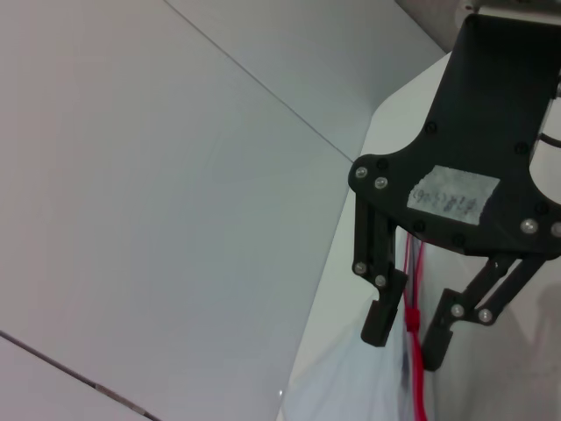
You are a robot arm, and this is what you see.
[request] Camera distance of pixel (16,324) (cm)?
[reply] approximately 40.6cm
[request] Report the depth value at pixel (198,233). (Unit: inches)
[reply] approximately 21.4in
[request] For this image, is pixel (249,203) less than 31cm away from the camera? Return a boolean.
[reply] false
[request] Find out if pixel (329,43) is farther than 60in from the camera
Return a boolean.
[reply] false
